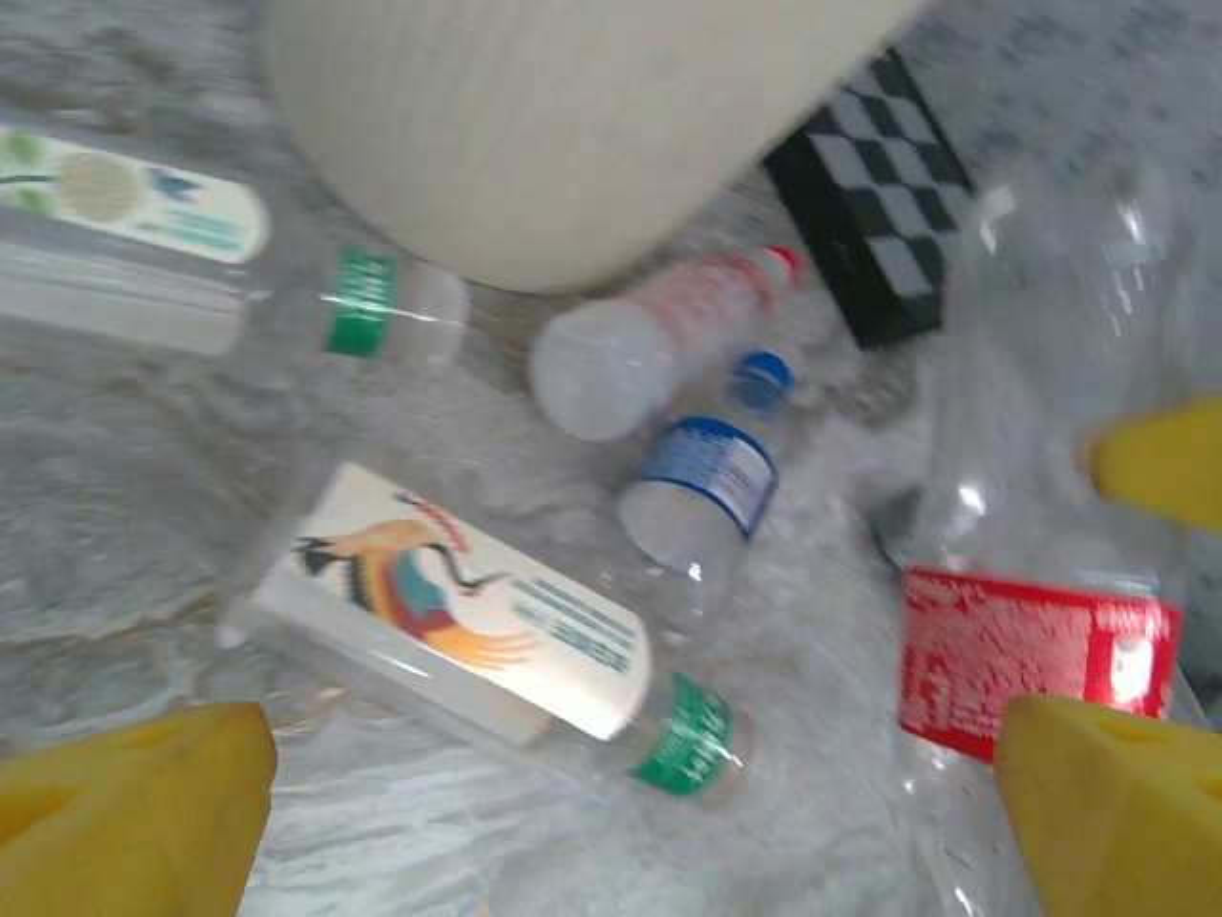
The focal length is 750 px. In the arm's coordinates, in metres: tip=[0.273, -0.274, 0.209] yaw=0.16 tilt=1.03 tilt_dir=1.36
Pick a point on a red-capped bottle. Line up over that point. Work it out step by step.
Red-capped bottle: pixel (650, 344)
Going straight down, the gripper lands at: (320, 805)
Gap right in the picture ≈ 0.084 m
Gap up in the picture ≈ 0.172 m
Picture right, in the arm's axes = (cos(yaw), sin(yaw)) = (cos(0.16), sin(0.16)) = (0.987, 0.159)
Picture up, in the arm's axes = (-sin(yaw), cos(yaw)) = (-0.159, 0.987)
Move = gap right × picture right + gap up × picture up = 0.084 × (0.987, 0.159) + 0.172 × (-0.159, 0.987) = (0.056, 0.183) m
Goal = tip + move = (0.273, -0.274) + (0.056, 0.183) = (0.329, -0.091) m
Distance to move = √(0.056² + 0.183²) = 0.191 m
Already lined up (within 0.02 m)? 0.191 ≥ 0.02, so no
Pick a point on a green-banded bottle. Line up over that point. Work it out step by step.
Green-banded bottle: pixel (191, 249)
Going straight down, the gripper lands at: (320, 805)
Gap right in the picture ≈ -0.078 m
Gap up in the picture ≈ 0.148 m
Picture right, in the arm's axes = (cos(yaw), sin(yaw)) = (cos(0.16), sin(0.16)) = (0.987, 0.159)
Picture up, in the arm's axes = (-sin(yaw), cos(yaw)) = (-0.159, 0.987)
Move = gap right × picture right + gap up × picture up = -0.078 × (0.987, 0.159) + 0.148 × (-0.159, 0.987) = (-0.101, 0.134) m
Goal = tip + move = (0.273, -0.274) + (-0.101, 0.134) = (0.172, -0.140) m
Distance to move = √((-0.101)² + 0.134²) = 0.168 m
Already lined up (within 0.02 m)? 0.168 ≥ 0.02, so no
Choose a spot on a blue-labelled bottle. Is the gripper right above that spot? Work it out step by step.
Blue-labelled bottle: pixel (697, 488)
Going straight down, the gripper lands at: (320, 805)
Gap right in the picture ≈ 0.122 m
Gap up in the picture ≈ 0.125 m
Picture right, in the arm's axes = (cos(yaw), sin(yaw)) = (cos(0.16), sin(0.16)) = (0.987, 0.159)
Picture up, in the arm's axes = (-sin(yaw), cos(yaw)) = (-0.159, 0.987)
Move = gap right × picture right + gap up × picture up = 0.122 × (0.987, 0.159) + 0.125 × (-0.159, 0.987) = (0.101, 0.143) m
Goal = tip + move = (0.273, -0.274) + (0.101, 0.143) = (0.374, -0.131) m
Distance to move = √(0.101² + 0.143²) = 0.175 m
Lined up (within 0.02 m)? 0.175 ≥ 0.02, so no
